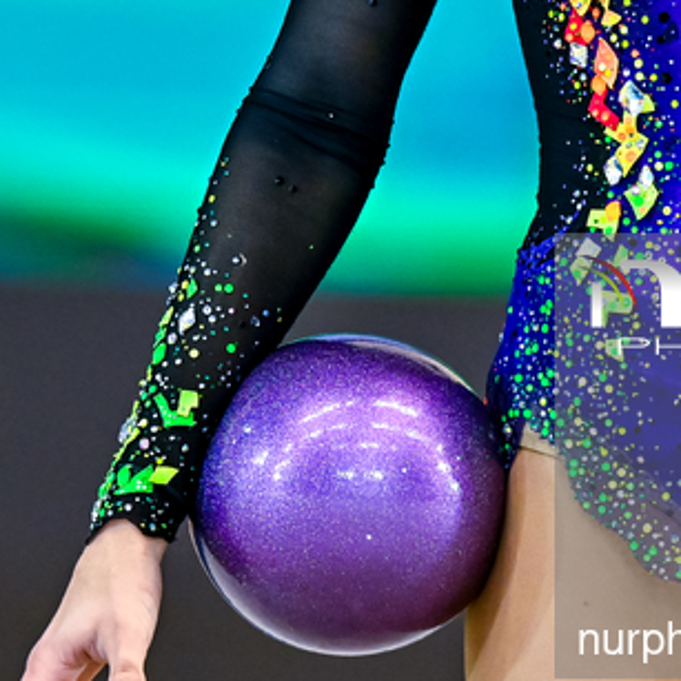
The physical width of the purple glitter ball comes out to 18.5cm.
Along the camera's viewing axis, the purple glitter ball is 114.9cm out.
